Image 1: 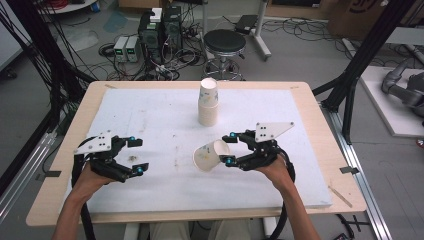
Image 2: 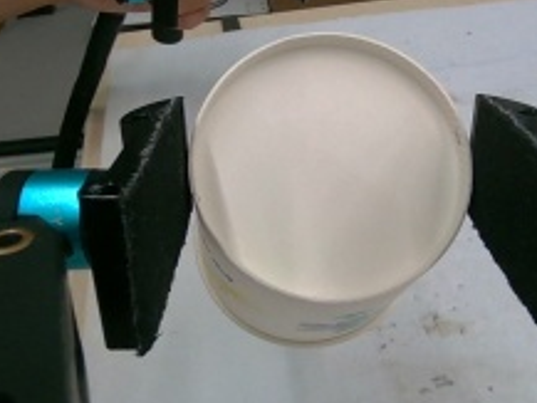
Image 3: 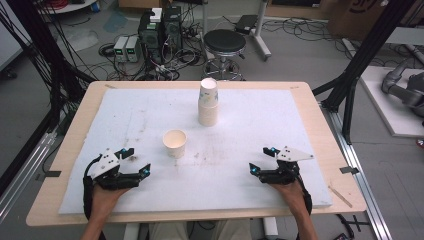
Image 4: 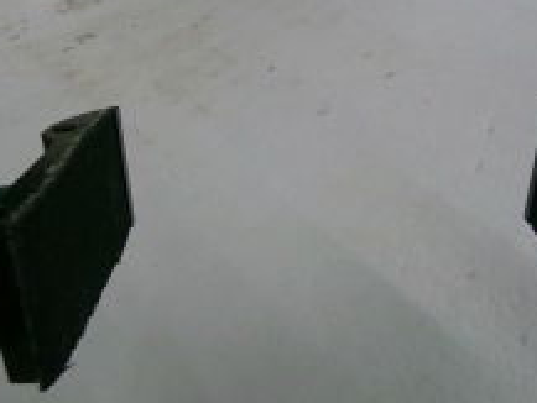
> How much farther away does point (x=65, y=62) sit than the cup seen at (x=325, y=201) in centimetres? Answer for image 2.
173.9 cm
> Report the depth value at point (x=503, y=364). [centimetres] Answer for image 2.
24.9 cm
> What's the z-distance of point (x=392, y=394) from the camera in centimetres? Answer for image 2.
24.3 cm
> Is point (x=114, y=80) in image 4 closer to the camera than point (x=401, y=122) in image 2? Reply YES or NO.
NO
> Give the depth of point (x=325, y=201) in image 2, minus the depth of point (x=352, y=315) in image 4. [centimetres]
-2.5 cm
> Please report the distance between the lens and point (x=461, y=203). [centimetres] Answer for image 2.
10.1 cm
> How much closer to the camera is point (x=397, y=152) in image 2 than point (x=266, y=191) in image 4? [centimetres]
5.2 cm
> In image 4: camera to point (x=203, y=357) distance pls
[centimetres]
12.8 cm
